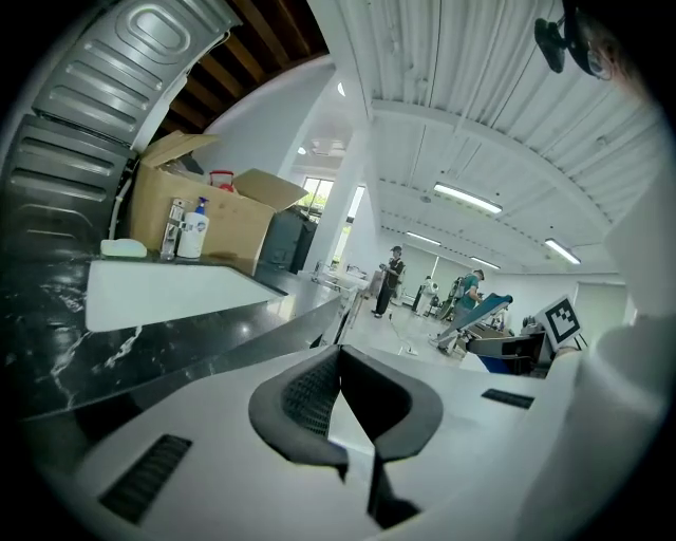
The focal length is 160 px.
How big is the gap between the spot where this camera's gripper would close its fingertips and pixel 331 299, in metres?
0.452

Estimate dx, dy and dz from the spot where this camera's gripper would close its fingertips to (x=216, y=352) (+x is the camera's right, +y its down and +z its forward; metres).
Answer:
(-0.151, 0.044, 0.037)

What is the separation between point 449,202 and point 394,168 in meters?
1.445

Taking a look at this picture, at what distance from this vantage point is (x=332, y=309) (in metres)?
0.604

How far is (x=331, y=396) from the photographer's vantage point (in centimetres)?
8.9

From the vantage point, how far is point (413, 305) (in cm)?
413.7

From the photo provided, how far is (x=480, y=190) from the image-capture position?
2.123m

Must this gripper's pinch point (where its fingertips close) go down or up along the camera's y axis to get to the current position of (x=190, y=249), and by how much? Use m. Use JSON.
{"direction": "up", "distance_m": 0.116}

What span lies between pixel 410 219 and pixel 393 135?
266.8 centimetres

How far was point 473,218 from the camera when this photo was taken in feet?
9.236

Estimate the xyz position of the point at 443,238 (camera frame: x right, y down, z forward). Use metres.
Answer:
(2.890, -0.853, 3.937)

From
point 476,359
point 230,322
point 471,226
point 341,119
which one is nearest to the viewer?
point 230,322

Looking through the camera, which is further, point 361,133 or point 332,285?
point 361,133

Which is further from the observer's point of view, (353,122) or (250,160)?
(353,122)

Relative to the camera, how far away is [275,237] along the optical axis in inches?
52.95

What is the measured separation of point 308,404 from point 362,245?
4.327m

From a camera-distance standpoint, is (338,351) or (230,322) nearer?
(338,351)

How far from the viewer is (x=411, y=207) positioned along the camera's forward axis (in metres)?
3.797

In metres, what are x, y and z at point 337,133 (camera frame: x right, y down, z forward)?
(-0.020, -2.099, 2.041)

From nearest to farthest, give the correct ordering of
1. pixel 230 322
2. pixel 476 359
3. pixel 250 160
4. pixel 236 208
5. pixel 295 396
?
pixel 295 396, pixel 230 322, pixel 236 208, pixel 250 160, pixel 476 359

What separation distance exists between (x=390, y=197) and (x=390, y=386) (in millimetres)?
4240

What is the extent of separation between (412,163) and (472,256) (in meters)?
3.219

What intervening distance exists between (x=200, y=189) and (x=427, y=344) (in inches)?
145.06

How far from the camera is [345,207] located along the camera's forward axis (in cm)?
178.1

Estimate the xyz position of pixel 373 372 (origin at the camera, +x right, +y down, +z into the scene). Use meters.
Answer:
(0.018, 0.054, 0.074)

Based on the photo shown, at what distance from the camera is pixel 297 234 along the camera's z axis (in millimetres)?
1663

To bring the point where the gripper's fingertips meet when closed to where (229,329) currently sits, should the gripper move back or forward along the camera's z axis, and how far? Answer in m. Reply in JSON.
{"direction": "forward", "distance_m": 0.091}
